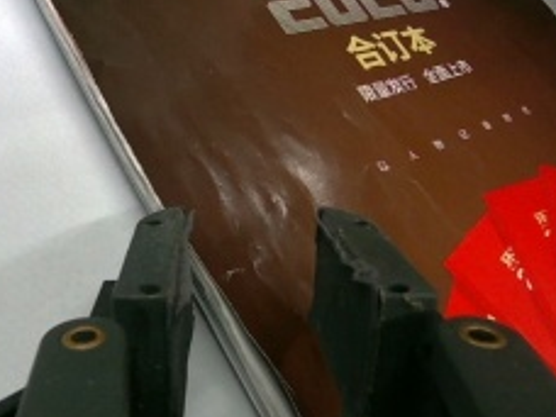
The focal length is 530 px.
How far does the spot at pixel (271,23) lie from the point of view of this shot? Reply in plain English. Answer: Relative to the camera, the spot at pixel (271,23) sits at a depth of 163 millimetres.
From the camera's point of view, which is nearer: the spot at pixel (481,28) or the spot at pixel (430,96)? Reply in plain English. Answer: In the comparison between the spot at pixel (481,28) and the spot at pixel (430,96), the closer to the camera is the spot at pixel (430,96).
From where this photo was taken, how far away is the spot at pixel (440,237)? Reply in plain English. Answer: Relative to the camera, the spot at pixel (440,237) sits at a depth of 144 millimetres.
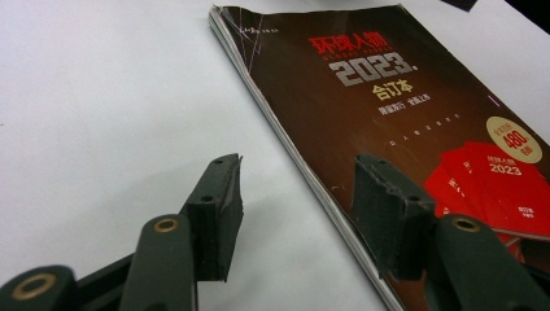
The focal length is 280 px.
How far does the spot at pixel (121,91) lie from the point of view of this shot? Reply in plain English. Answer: Relative to the camera, the spot at pixel (121,91) sits at a depth of 148 millimetres.
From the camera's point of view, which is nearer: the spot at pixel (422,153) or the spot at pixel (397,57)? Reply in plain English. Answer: In the comparison between the spot at pixel (422,153) and the spot at pixel (397,57), the closer to the camera is the spot at pixel (422,153).
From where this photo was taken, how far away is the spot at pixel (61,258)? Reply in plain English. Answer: Relative to the camera, the spot at pixel (61,258) sits at a depth of 101 millimetres.
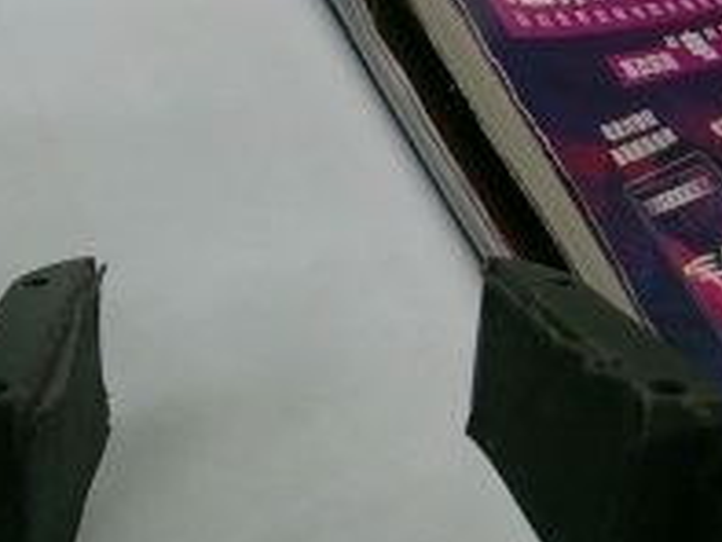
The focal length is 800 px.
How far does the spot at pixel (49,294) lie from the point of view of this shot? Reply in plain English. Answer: Relative to the camera, the spot at pixel (49,294) sits at a depth of 85 millimetres.
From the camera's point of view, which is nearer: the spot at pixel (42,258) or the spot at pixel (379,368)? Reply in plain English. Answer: In the comparison between the spot at pixel (42,258) and the spot at pixel (379,368), the closer to the camera is the spot at pixel (42,258).
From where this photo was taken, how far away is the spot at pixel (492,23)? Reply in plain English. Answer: Relative to the camera, the spot at pixel (492,23) sits at a depth of 199 millimetres.
